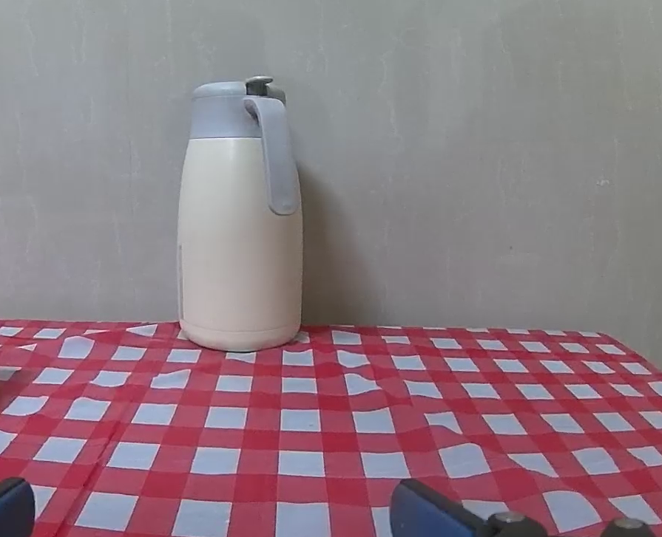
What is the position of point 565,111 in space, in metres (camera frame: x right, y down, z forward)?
(0.308, -0.208, 0.651)

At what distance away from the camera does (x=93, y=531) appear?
0.814 feet

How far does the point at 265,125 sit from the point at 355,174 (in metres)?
0.200

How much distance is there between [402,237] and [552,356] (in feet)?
0.729

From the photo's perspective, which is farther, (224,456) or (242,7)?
(242,7)

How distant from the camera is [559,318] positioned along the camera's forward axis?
0.699 m

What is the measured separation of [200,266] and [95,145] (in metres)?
0.228

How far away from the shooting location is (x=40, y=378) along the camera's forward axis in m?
0.430

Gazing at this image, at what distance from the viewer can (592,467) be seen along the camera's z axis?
348mm

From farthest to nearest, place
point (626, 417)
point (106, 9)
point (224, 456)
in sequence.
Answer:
point (106, 9), point (626, 417), point (224, 456)

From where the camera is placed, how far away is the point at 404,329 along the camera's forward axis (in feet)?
2.065

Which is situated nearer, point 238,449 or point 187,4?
point 238,449

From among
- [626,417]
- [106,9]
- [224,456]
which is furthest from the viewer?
[106,9]

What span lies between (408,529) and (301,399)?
32.5 cm

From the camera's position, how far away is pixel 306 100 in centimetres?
62.1

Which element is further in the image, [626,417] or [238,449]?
[626,417]

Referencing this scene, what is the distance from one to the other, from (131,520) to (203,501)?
0.044 meters

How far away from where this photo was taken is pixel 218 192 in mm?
500

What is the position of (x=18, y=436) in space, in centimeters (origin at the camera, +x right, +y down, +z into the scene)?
(-22.0, 11.7, 33.5)

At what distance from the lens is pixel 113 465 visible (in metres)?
0.315

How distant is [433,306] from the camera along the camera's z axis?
0.680 meters

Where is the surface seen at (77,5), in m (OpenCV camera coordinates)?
(-0.285, -0.334, 0.569)

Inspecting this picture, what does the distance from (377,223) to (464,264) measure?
0.394 ft
